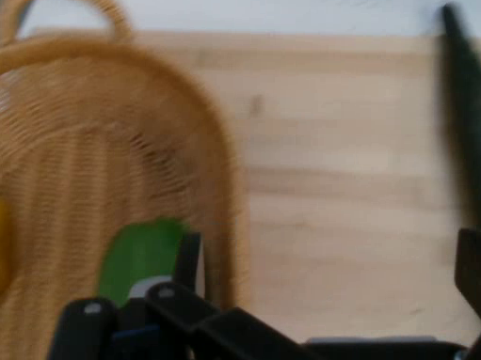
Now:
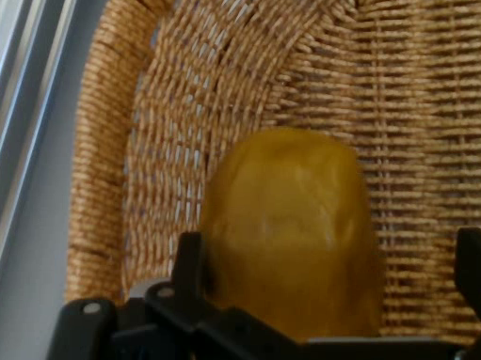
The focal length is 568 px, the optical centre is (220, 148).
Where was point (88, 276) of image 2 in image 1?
out of view
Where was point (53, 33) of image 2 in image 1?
out of view
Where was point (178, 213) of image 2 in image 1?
out of view
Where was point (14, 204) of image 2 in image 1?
out of view
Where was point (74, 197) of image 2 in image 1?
out of view
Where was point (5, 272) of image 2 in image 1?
out of view
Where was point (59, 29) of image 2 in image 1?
out of view
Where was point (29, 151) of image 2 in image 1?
out of view
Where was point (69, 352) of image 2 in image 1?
on the gripper
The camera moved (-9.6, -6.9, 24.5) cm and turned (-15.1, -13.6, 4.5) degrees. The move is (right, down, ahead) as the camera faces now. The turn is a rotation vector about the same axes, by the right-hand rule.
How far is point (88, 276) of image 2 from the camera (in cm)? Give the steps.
Match in image 1: out of view, so can't triangulate
Depth by eye ≈ 18.9 cm
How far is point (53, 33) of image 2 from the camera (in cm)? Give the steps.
Match in image 1: out of view, so can't triangulate
Depth by eye ≈ 36.5 cm
